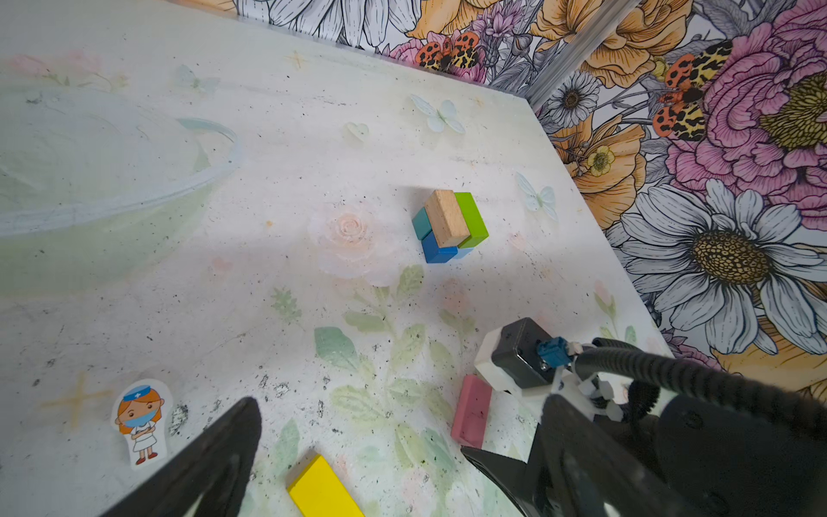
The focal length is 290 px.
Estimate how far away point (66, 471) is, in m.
0.178
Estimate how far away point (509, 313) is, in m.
0.399
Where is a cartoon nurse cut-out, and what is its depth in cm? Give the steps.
Location: (144, 403)
Endpoints: (133, 384), (160, 457)
Size in pixels = sqrt((160 - 133)**2 + (457 - 384)**2) = 78 px
True size ~ 4.8 cm
Distance from the camera = focal length * true size / size in pixels = 290 * 4.8 / 78 = 17.8 cm
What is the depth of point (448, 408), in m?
0.304
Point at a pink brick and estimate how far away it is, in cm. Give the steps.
Location: (475, 395)
Endpoints: (456, 407), (487, 414)
Size in pixels = sqrt((487 - 456)**2 + (414 - 407)**2) = 32 px
True size ~ 3.4 cm
Distance from the camera = focal length * true size / size in pixels = 290 * 3.4 / 32 = 30.8 cm
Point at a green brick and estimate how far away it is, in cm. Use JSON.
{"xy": [469, 209], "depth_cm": 36.2}
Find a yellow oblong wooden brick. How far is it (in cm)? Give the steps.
Location: (449, 227)
Endpoints: (430, 224), (461, 212)
Size in pixels = sqrt((461 - 430)**2 + (224 - 212)**2) = 33 px
True size ~ 3.8 cm
Distance from the camera = focal length * true size / size in pixels = 290 * 3.8 / 33 = 33.4 cm
